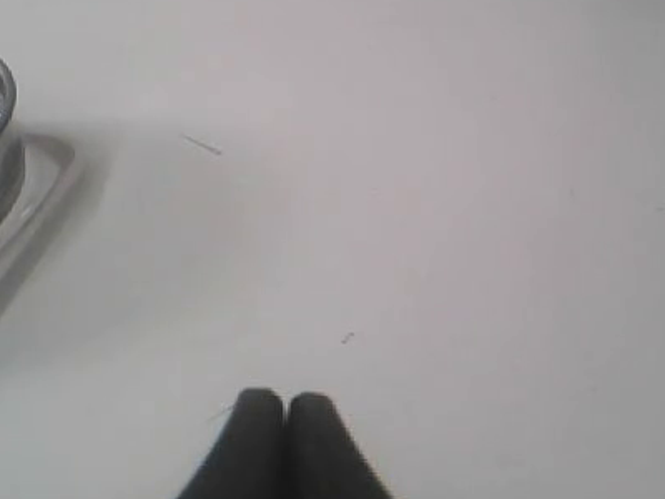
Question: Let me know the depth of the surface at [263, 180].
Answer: Its depth is about 44.3 centimetres.

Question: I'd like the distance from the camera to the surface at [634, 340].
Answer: Its depth is about 34.4 centimetres.

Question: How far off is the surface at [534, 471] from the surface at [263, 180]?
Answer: They're about 21.6 centimetres apart.

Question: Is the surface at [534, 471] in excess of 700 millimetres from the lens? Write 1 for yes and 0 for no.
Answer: 0

